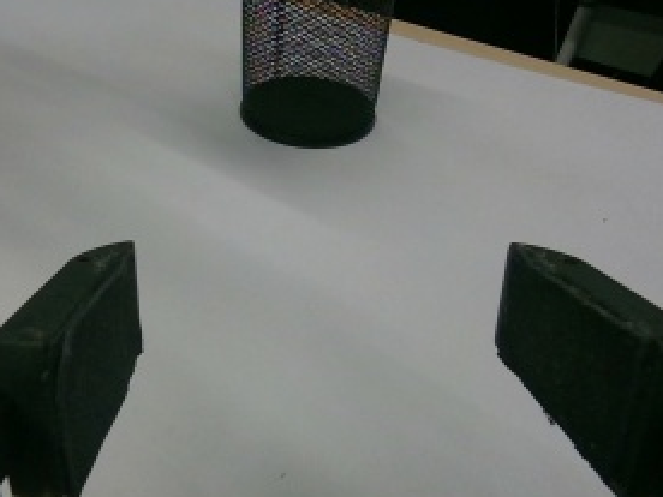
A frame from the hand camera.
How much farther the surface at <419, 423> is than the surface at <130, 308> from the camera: 8.5 centimetres.
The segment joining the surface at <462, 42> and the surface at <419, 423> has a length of 42.7 centimetres.
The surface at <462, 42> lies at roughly 50.5 centimetres from the camera.
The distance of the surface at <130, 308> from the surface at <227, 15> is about 41.7 centimetres.
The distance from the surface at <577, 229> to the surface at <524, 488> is 14.2 centimetres.
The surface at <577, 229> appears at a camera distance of 26.3 centimetres.
